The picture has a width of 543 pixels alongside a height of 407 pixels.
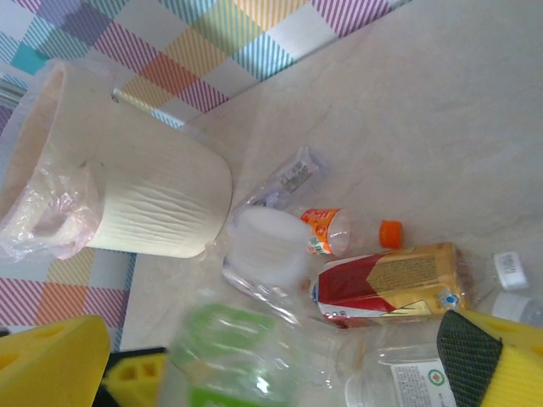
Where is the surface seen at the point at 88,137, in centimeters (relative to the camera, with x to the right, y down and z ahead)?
(-22.4, -8.4, 41.4)

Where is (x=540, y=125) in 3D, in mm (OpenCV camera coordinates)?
(261, -76, 315)

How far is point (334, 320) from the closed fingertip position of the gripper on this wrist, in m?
0.276

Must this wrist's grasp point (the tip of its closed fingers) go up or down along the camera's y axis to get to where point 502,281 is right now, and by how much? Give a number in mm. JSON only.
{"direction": "down", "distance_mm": 26}

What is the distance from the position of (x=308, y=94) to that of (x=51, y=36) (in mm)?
457

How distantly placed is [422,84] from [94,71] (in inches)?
17.99

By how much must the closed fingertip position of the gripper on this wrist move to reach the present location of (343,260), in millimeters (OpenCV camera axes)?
(79, 25, 263)

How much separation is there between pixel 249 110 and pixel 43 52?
393 mm

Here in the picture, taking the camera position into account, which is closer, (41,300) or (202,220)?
(202,220)

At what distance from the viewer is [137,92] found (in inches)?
27.85

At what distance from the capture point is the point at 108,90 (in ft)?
1.559

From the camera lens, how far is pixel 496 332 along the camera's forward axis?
0.247 feet

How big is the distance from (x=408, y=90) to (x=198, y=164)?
0.335m

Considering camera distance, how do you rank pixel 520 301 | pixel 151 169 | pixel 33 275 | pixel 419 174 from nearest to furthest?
pixel 520 301 → pixel 419 174 → pixel 151 169 → pixel 33 275

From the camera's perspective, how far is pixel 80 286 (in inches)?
29.40

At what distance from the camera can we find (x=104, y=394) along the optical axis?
18.1 centimetres

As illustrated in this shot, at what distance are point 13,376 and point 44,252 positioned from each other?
0.471m

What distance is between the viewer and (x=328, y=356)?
39.3 cm

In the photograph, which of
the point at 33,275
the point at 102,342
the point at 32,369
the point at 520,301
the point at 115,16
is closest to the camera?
the point at 32,369

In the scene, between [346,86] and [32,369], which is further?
[346,86]

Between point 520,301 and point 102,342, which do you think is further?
point 520,301

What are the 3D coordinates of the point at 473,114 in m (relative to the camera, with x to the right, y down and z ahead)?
(0.224, -0.099, 0.360)

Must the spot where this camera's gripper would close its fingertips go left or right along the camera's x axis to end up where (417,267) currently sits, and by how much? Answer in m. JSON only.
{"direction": "right", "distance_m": 0.132}

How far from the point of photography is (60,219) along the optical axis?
42.0cm

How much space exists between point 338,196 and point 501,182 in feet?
0.607

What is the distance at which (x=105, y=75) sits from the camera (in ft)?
1.608

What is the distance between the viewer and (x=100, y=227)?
0.459 meters
